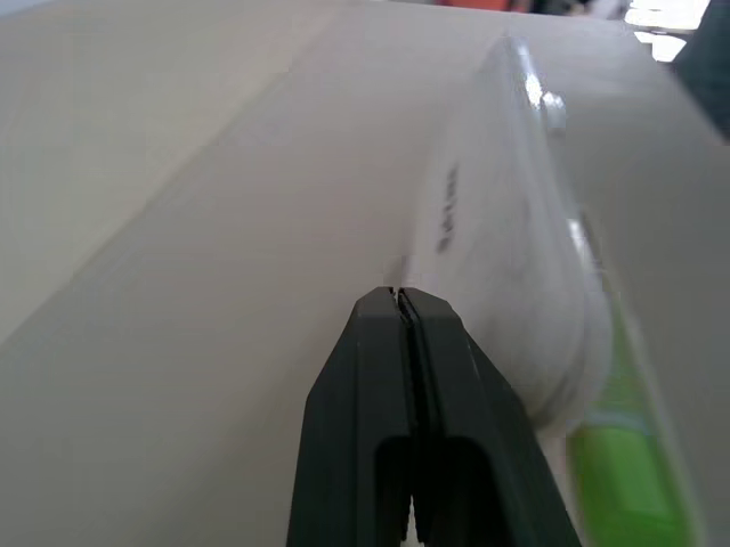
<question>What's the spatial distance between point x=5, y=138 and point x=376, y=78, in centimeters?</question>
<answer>25.7 centimeters.</answer>
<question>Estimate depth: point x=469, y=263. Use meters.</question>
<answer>0.115 meters.</answer>
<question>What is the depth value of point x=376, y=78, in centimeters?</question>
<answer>35.8 centimeters.</answer>
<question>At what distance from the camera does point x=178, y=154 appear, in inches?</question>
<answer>10.8 inches.</answer>
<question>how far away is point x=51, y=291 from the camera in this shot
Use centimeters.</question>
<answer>18.8 centimeters.</answer>
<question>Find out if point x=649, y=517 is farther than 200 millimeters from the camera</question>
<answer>No.</answer>
